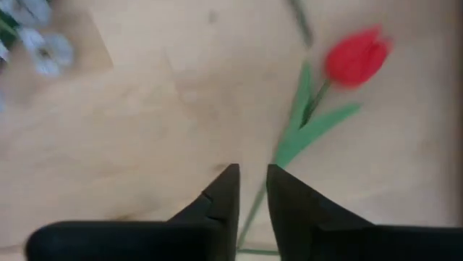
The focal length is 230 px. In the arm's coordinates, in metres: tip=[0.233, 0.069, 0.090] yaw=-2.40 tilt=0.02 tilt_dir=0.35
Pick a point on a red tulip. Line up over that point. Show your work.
Red tulip: at (353, 56)
Where the gripper would land: (247, 112)
Error right in the picture ≈ 0.086 m
Error up in the picture ≈ 0.048 m
Picture right, in the arm's axes = (cos(yaw), sin(yaw)) = (cos(-2.40), sin(-2.40)) = (-0.737, -0.675)
Picture up, in the arm's axes = (-sin(yaw), cos(yaw)) = (0.675, -0.737)
Move = error right * picture right + error up * picture up = 0.086 * (-0.737, -0.675) + 0.048 * (0.675, -0.737) = (-0.031, -0.093) m
New position = tip + move = (0.233, 0.069) + (-0.031, -0.093) = (0.202, -0.024) m
Length of the move = sqrt((-0.031)^2 + (-0.093)^2) = 0.098 m
Lined up before moving (within 0.02 m)? 0.098 >= 0.02, so no
